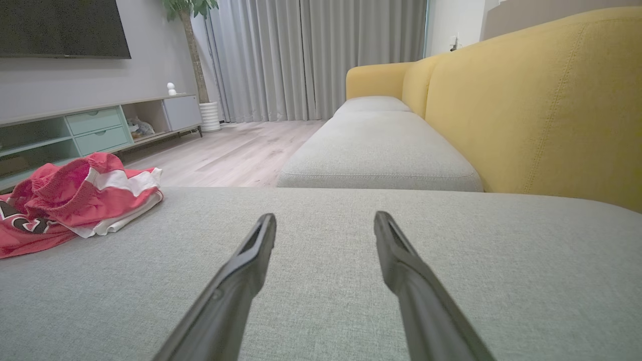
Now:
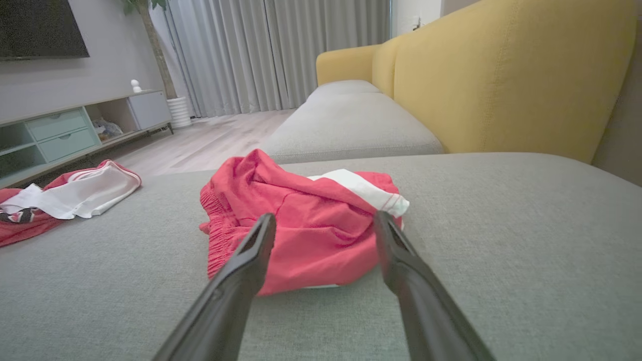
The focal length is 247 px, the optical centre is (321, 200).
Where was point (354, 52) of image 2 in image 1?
[386, 68]
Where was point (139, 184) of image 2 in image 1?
[160, 200]
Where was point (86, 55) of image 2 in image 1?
[128, 57]
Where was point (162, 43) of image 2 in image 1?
[200, 50]
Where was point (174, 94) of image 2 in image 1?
[207, 99]
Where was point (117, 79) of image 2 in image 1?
[154, 81]
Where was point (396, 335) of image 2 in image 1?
out of view
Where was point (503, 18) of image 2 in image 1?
[564, 49]
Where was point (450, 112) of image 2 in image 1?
[492, 142]
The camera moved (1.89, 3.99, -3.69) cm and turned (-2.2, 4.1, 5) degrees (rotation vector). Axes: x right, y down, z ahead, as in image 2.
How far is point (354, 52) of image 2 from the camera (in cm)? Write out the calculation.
Same point in image 1: (386, 68)
Lens distortion: small
Without the rotation = (386, 68) rotated by (2.2, -4.1, -5) degrees = (356, 53)
Shift in x = 356 - 354 = 2 px, too small to triangulate
Depth by eye: about 263.4 cm
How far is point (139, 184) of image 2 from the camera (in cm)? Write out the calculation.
Same point in image 1: (160, 200)
Lens distortion: small
Without the rotation = (160, 200) rotated by (2.2, -4.1, -5) degrees = (134, 206)
Shift in y = 206 - 184 = 22 px
Pixels from centre = 206 - 200 = 6 px
Depth = (focal length * move down - pixels from centre * move ahead) / shift = (247 * 3.99 - 6 * (-3.69)) / 22 = (985.53 - (-22.14)) / 22 = 1007.67 / 22 = 45.8 cm
